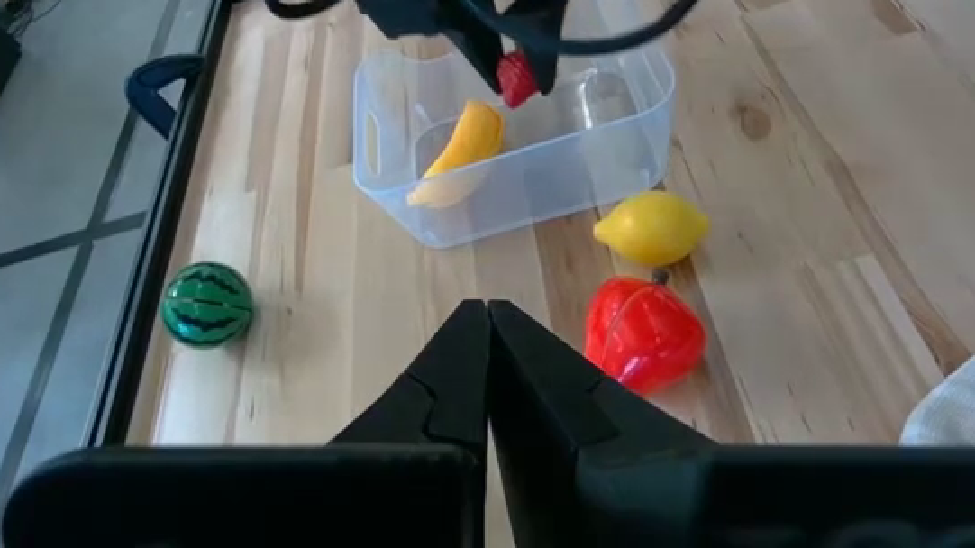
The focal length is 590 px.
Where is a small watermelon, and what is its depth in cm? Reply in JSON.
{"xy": [208, 305], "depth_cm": 40.1}
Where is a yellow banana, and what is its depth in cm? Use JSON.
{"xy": [476, 139], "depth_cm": 40.9}
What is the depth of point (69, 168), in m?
2.48
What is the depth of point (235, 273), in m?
0.43
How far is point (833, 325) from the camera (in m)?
0.30
